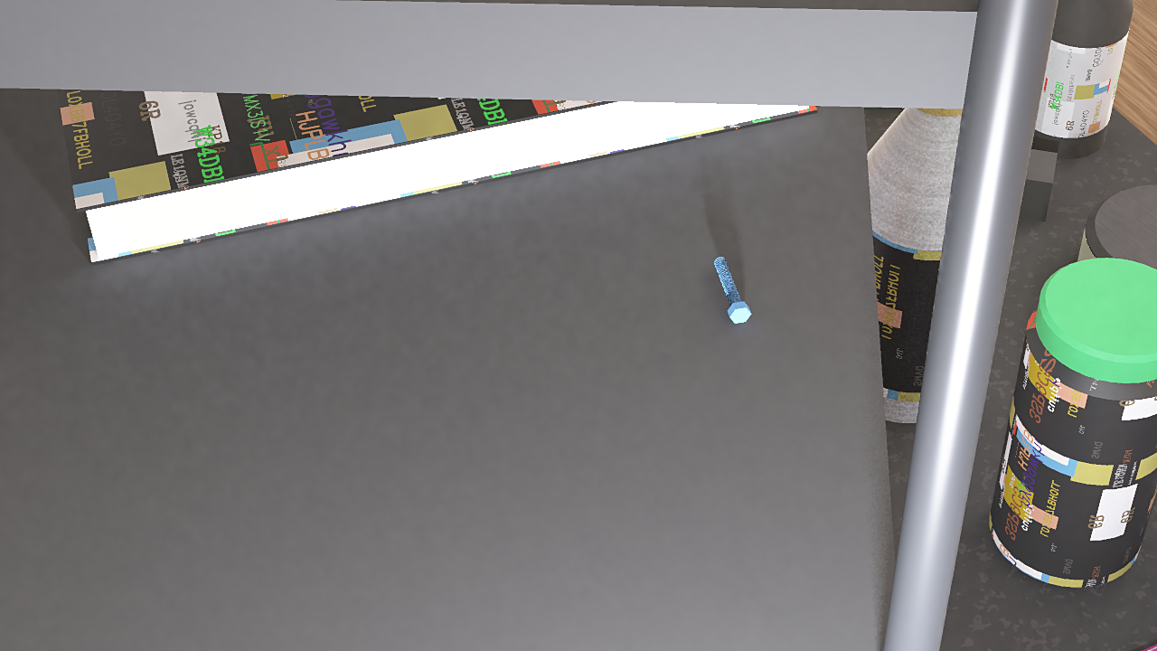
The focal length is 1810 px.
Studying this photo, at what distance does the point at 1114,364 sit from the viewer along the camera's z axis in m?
0.699

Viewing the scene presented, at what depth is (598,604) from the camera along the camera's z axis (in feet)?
1.234

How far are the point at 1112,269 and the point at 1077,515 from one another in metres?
0.105

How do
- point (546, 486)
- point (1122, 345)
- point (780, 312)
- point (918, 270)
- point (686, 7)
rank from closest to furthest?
1. point (686, 7)
2. point (546, 486)
3. point (780, 312)
4. point (1122, 345)
5. point (918, 270)

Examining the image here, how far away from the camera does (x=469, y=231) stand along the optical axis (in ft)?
1.522

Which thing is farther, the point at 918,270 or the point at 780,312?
the point at 918,270

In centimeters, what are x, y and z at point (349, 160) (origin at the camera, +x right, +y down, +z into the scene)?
(-5.9, -4.2, 46.2)

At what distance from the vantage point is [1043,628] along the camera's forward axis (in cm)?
77.9

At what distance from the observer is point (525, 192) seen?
0.475m

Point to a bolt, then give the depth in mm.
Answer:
[731,292], 439 mm

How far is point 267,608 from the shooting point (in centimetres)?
37.8

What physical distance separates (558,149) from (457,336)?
0.070 m

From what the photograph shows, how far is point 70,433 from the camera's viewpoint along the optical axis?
0.416m

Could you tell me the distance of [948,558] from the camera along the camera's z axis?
0.323 m

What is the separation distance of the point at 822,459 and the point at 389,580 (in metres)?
0.100

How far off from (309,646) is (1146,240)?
0.646 m

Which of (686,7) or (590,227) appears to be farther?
(590,227)

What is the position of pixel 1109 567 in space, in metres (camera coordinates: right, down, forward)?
(0.230, 0.105, 0.781)
